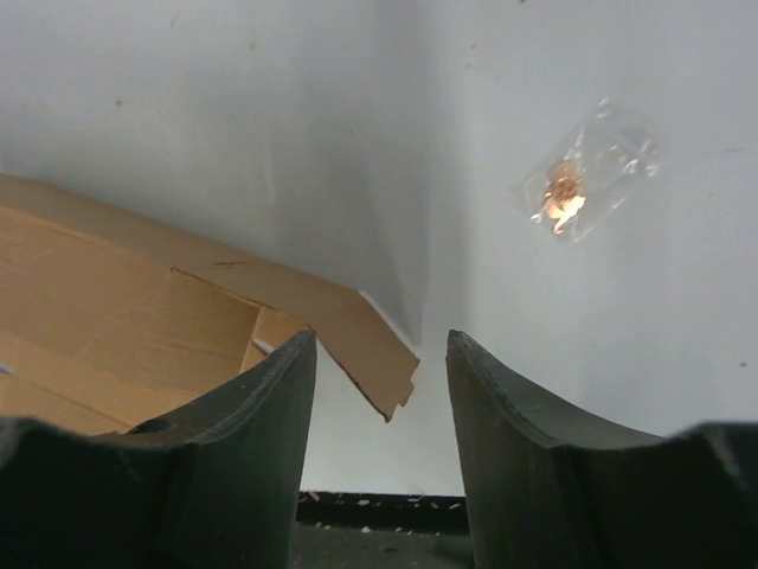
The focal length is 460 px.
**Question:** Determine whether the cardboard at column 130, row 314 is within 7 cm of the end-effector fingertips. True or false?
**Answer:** false

